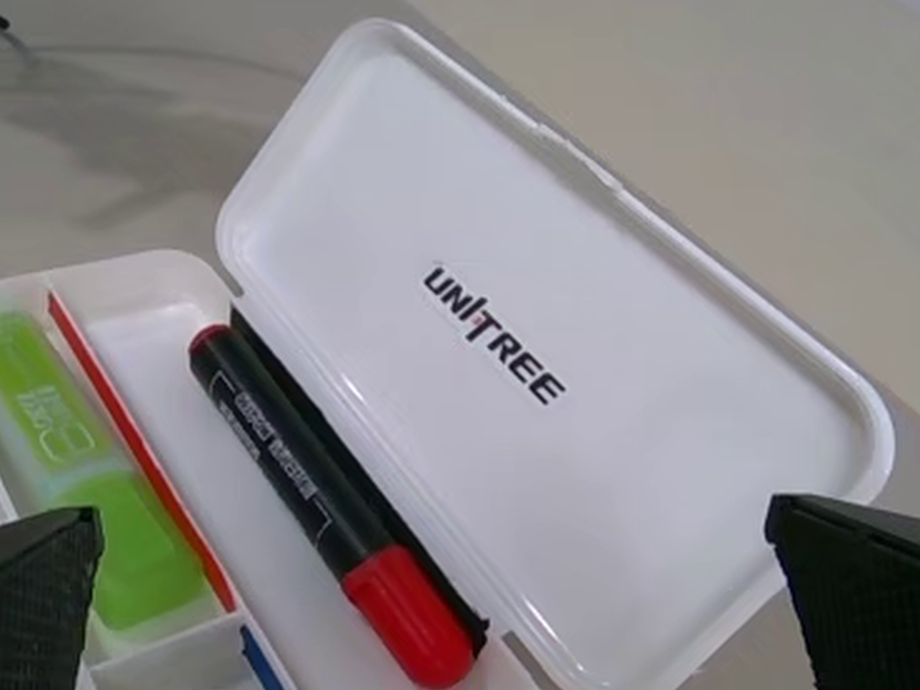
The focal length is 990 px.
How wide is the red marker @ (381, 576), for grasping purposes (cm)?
roughly 1.6 cm
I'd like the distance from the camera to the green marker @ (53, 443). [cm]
roughly 25.0 cm
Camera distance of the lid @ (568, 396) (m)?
roughly 0.251 m
